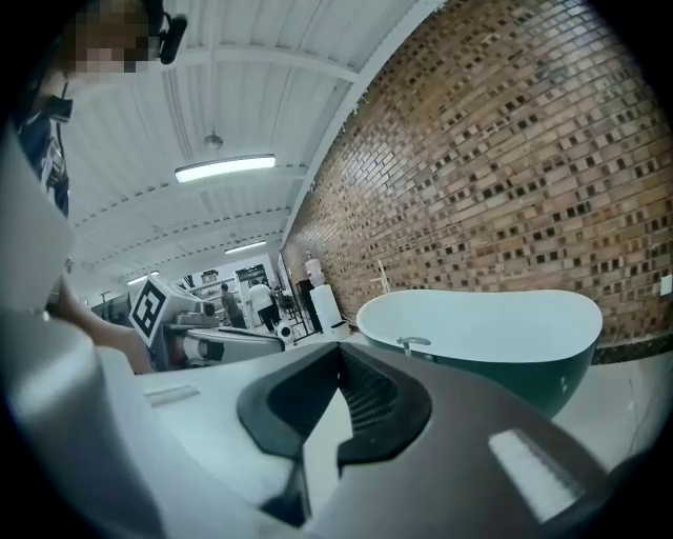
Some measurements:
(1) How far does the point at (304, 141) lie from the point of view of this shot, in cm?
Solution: 193.1 cm
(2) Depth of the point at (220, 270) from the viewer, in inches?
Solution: 167.3 in
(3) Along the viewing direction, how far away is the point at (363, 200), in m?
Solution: 1.522 m
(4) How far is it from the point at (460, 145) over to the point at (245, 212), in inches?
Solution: 152.3 in
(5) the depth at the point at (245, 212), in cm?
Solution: 321.6 cm
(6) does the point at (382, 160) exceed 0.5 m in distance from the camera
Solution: yes
